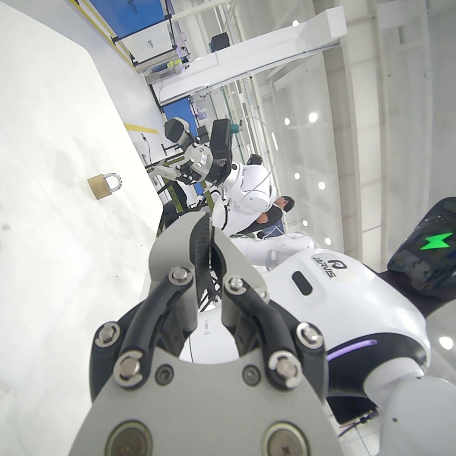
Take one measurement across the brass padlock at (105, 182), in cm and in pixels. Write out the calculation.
Real size ≈ 4.3 cm
Edge pixels: (102, 174), (110, 195)
Size in the image = √((110 - 102)² + (195 - 174)²) = 22 px
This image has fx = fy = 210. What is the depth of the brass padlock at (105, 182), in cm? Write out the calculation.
Distance from the camera = focal length · real size / size in the image = 210 · 4.3 / 22 = 41.0 cm
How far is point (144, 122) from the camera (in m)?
3.71
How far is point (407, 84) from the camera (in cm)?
252.5
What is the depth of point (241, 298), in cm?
8.3
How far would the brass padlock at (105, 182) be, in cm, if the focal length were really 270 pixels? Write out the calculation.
Distance from the camera = focal length · real size / size in the image = 270 · 4.3 / 22 = 52.8 cm
